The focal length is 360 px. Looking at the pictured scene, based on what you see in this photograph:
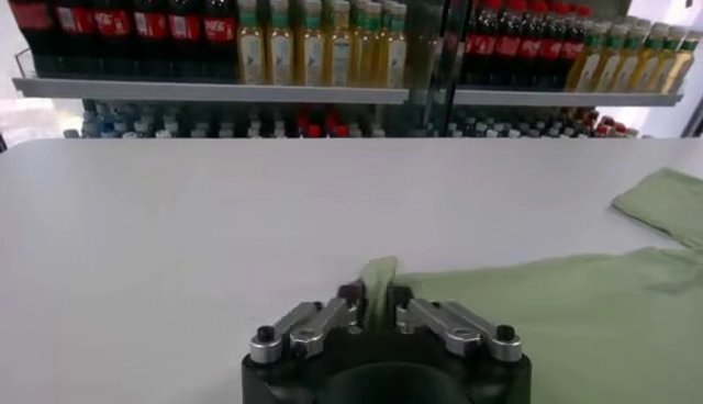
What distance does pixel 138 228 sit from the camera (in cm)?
26.7

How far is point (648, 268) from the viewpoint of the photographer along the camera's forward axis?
274 mm

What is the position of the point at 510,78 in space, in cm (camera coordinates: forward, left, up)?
(105.6, -46.5, 38.0)

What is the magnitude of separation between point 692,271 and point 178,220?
39.9 cm

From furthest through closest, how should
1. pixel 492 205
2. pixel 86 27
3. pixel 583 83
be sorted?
pixel 583 83 > pixel 86 27 > pixel 492 205

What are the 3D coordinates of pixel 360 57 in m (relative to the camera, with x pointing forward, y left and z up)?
(0.922, -0.024, 0.383)

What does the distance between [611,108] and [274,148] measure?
1858 millimetres

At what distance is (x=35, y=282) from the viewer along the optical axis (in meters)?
0.22

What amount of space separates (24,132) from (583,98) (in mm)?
1873

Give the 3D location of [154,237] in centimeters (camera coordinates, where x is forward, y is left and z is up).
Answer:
(26.0, 14.2, -2.1)

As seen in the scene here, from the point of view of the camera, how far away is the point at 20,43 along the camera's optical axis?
1.15 metres

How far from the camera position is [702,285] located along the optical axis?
0.27m

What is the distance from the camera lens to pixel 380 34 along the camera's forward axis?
918mm

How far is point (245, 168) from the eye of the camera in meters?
0.36

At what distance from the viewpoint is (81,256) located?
23.8 centimetres

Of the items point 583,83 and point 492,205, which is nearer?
point 492,205

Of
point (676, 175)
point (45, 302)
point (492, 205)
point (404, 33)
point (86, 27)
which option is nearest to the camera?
point (45, 302)

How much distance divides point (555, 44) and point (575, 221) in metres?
0.91

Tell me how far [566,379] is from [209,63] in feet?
2.97

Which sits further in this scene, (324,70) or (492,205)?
(324,70)

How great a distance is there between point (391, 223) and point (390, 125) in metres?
0.89

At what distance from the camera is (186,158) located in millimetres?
364

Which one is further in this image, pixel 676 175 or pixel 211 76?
pixel 211 76
